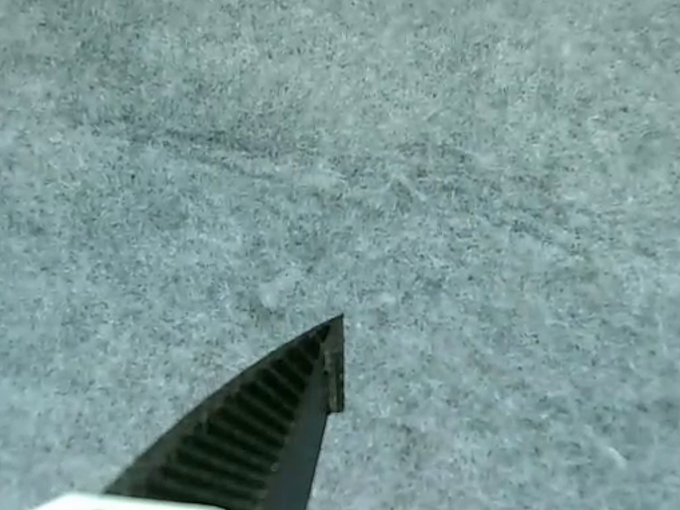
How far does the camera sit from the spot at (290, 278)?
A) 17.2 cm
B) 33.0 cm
A

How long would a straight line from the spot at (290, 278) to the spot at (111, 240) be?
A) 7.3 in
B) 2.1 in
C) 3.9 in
B

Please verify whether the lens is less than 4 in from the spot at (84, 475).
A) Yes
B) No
B

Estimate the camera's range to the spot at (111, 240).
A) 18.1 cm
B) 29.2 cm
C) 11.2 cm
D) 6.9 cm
A

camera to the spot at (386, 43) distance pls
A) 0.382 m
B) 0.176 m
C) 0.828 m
B

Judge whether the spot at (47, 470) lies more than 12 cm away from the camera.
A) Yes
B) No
A

